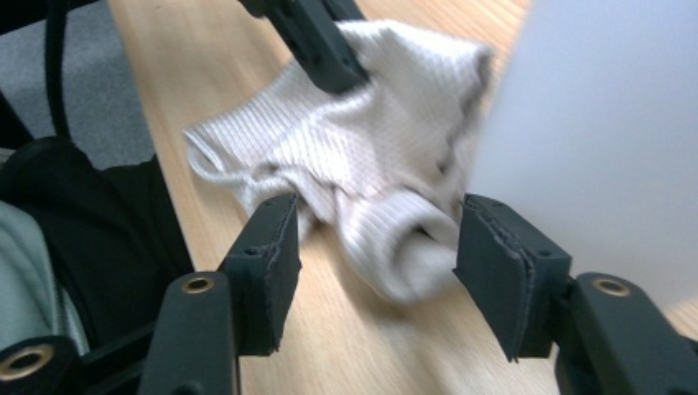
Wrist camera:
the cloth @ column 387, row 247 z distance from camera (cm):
12.7
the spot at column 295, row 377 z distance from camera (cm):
12.8
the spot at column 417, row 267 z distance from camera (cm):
13.3
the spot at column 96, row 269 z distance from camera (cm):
19.7
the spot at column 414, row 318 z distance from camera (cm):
13.5
